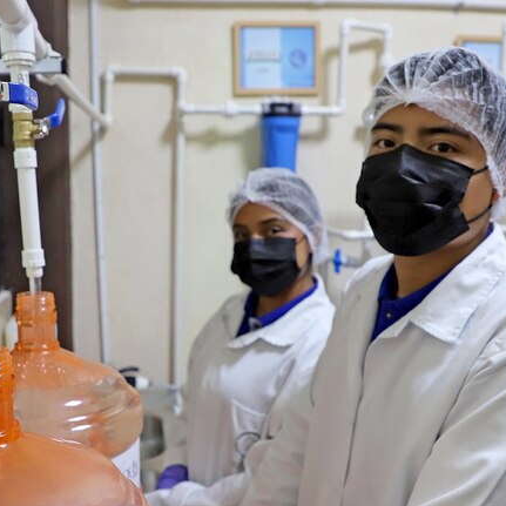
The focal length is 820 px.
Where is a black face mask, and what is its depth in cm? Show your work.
Pixel: (415, 200)
Edges: (357, 181), (480, 217)
Size in pixels = √((480 − 357)² + (217 − 181)²) = 128 px
True size ≈ 16.7 cm
Distance = focal length × true size ÷ size in pixels = 820 × 16.7 ÷ 128 = 107.0 cm
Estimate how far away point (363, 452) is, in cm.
108.3
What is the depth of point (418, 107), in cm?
105.7
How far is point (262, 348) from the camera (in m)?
1.495
